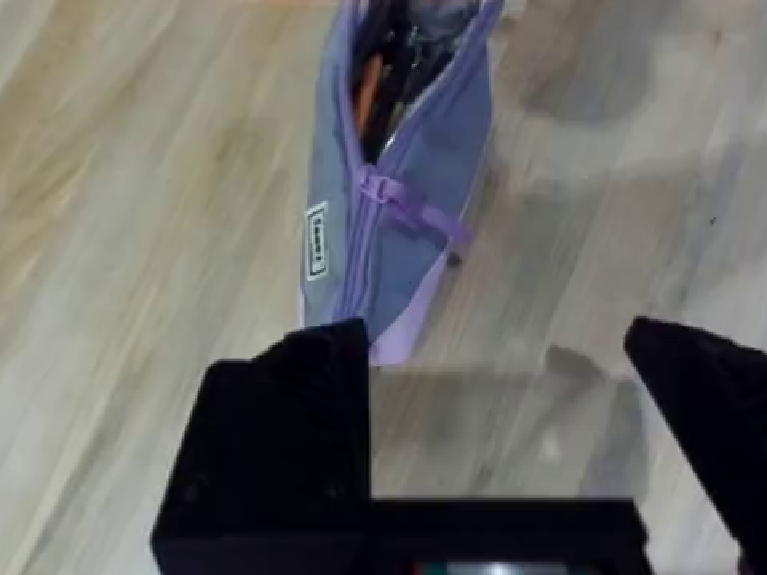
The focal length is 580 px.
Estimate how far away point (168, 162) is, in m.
0.39
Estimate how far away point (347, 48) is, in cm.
28.6
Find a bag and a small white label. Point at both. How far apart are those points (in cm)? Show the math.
Bag: pixel (387, 232), depth: about 28.1 cm
Small white label: pixel (315, 214), depth: about 30.6 cm
Offset across the image: about 3.9 cm
Depth offset = 30.6 - 28.1 = 2.5 cm
Straight-line distance = sqrt(offset across the image^2 + depth offset^2) = sqrt(3.9^2 + 2.5^2) = 4.6 cm
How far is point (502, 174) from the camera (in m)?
0.37
